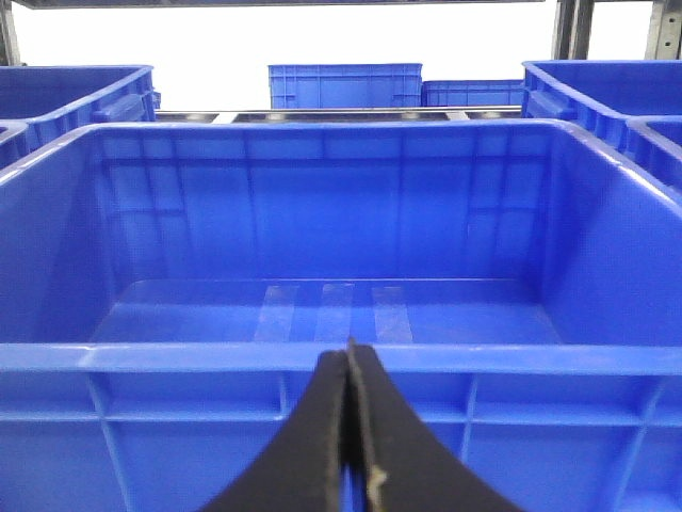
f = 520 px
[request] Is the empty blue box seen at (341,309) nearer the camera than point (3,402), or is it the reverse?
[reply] point (3,402)
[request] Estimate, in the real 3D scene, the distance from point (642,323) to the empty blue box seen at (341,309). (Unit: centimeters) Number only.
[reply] 23.4
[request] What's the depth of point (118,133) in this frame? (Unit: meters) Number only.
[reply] 0.452
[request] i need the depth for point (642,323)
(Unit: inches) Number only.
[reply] 12.3
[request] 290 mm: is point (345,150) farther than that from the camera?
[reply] yes
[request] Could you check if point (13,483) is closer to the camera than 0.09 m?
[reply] no
